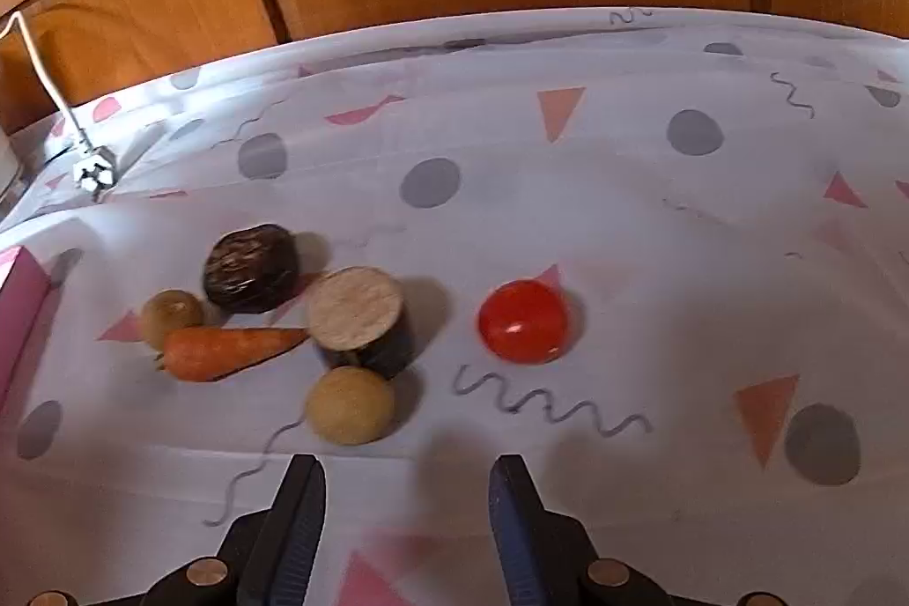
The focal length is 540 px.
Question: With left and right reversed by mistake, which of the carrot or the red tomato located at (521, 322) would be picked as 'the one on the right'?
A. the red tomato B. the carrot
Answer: B

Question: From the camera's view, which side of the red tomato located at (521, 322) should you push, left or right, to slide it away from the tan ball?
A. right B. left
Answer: B

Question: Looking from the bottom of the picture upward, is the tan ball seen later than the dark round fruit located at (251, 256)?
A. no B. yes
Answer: A

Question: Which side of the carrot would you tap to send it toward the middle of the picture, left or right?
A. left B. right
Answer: A

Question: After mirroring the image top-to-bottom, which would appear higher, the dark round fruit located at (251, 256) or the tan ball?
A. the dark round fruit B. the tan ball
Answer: B

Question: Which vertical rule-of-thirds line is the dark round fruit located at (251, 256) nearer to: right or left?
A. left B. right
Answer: A

